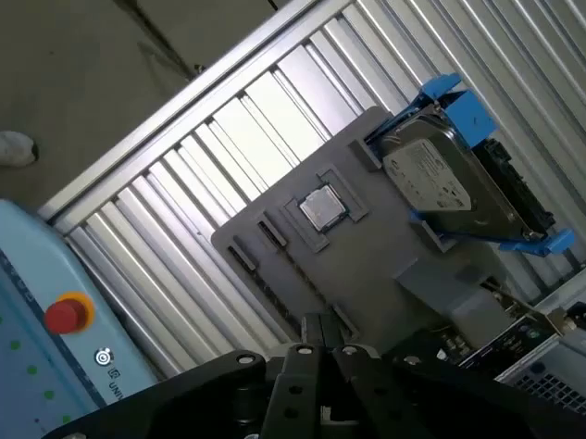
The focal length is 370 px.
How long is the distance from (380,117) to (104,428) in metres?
0.331

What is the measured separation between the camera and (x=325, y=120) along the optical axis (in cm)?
35.2

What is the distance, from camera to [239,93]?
35.2cm

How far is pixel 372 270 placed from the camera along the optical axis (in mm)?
354

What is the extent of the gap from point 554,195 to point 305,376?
37.4cm

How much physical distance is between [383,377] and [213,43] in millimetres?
1187

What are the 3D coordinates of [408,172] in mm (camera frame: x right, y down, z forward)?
(92, -37, 291)

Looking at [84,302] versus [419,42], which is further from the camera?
[419,42]

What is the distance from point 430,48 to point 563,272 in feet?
0.851

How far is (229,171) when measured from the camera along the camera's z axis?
35.4cm

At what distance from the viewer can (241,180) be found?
35.5 cm

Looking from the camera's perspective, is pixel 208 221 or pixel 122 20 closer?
pixel 208 221

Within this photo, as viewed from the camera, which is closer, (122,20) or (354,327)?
(354,327)

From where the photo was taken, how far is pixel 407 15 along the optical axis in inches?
13.67

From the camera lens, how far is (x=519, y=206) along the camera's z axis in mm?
207

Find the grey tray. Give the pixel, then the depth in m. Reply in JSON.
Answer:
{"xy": [385, 267], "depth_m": 0.354}

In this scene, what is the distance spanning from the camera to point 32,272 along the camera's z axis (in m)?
0.325

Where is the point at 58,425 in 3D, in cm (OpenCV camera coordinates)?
(-22.0, 19.4, 33.7)
